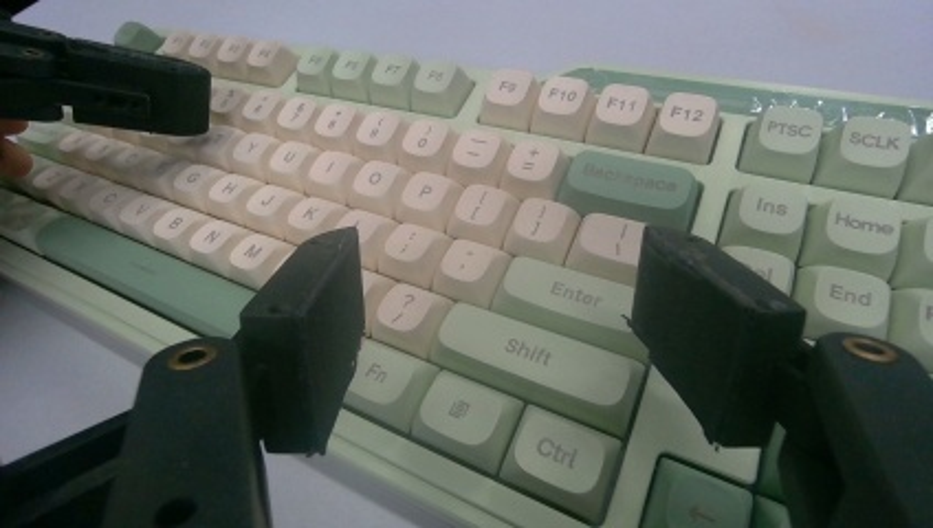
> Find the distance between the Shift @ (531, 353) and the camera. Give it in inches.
4.5 in.
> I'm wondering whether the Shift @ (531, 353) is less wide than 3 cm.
Yes.
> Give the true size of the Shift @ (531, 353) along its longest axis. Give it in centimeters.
4.8 cm or so.
